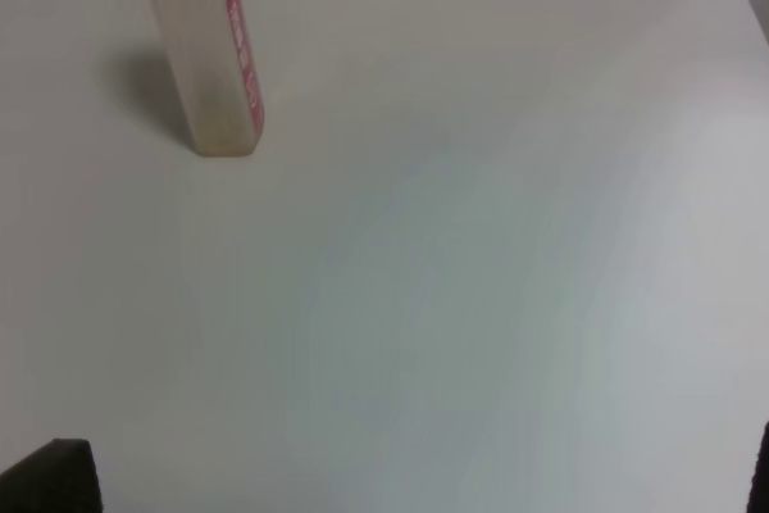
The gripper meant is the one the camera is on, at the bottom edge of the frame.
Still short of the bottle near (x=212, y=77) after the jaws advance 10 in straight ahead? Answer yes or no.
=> Yes
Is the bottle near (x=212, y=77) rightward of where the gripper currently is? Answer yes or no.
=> No
